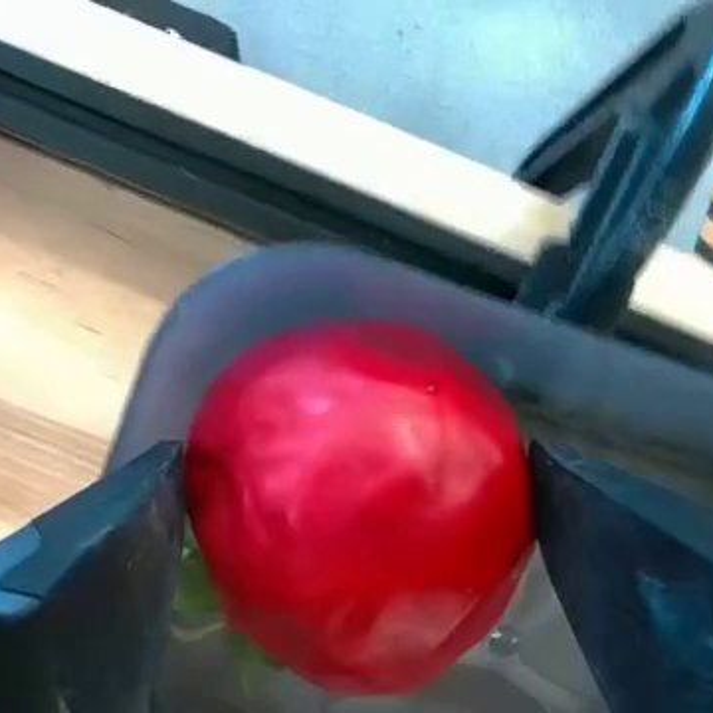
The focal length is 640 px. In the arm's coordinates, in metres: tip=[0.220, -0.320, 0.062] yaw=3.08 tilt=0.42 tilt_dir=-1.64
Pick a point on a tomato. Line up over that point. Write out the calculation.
Tomato: at (355, 504)
Where the gripper would land: (370, 468)
Offset right in the picture ≈ -0.004 m
Offset up in the picture ≈ -0.003 m
Picture right, in the arm's axes = (cos(yaw), sin(yaw)) = (cos(3.08), sin(3.08)) = (-0.998, 0.062)
Picture up, in the arm's axes = (-sin(yaw), cos(yaw)) = (-0.062, -0.998)
Move = offset right × picture right + offset up × picture up = -0.004 × (-0.998, 0.062) + (-0.003) × (-0.062, -0.998) = (0.004, 0.003) m
New position = tip + move = (0.220, -0.320) + (0.004, 0.003) = (0.224, -0.317) m
Distance to move = √(0.004² + 0.003²) = 0.005 m
Already lined up (within 0.02 m)? 0.005 < 0.02, so yes
